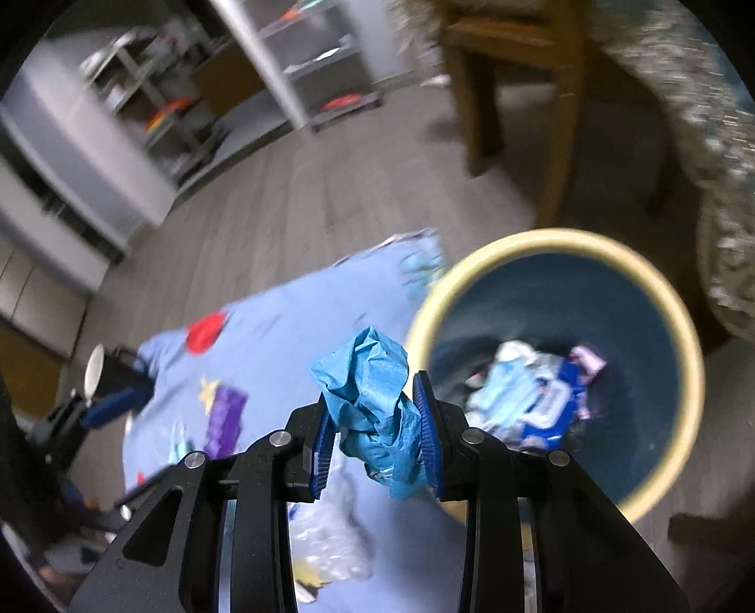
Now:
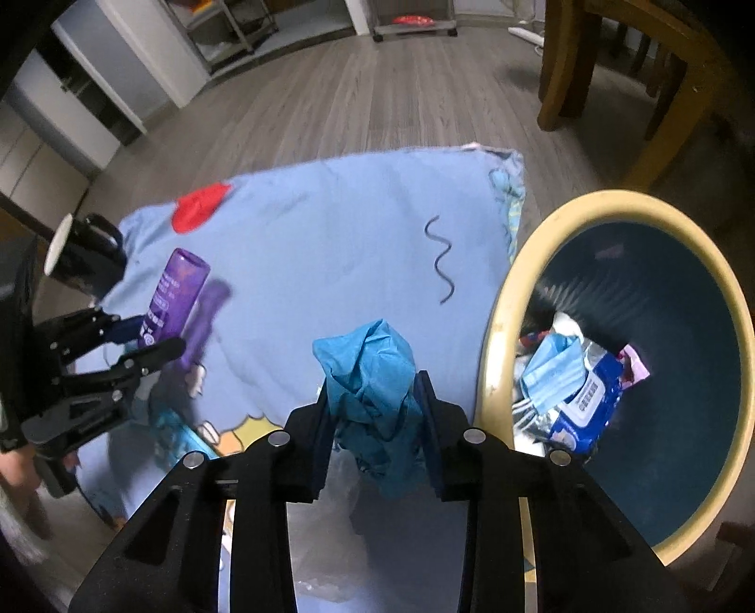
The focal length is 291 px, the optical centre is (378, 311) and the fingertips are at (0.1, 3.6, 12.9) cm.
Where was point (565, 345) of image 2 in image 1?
[508, 368]
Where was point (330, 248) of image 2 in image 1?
[303, 351]
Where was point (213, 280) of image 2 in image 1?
[231, 390]
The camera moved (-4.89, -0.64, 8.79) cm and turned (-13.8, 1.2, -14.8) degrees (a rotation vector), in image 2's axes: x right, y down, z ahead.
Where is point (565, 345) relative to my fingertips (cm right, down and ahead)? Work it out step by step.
In image 1: (508, 368)
Lens distortion: too large to triangulate
Estimated depth ≈ 25.9 cm
Right of the camera ≈ 19.6 cm
Down from the camera ≈ 3.6 cm
Offset = (right, down, depth) - fingertips = (19.6, 3.6, 25.9) - (0.1, 3.6, 12.9) = (19.5, 0.0, 13.0) cm
Between the fingers? no
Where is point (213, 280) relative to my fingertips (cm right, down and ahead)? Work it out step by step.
In image 1: (231, 390)
Lens distortion: too large to triangulate
Estimated depth ≈ 21.8 cm
Right of the camera ≈ -14.0 cm
Down from the camera ≈ -2.6 cm
Offset = (right, down, depth) - fingertips = (-14.0, -2.6, 21.8) - (0.1, 3.6, 12.9) = (-14.1, -6.2, 8.9) cm
Between the fingers? no
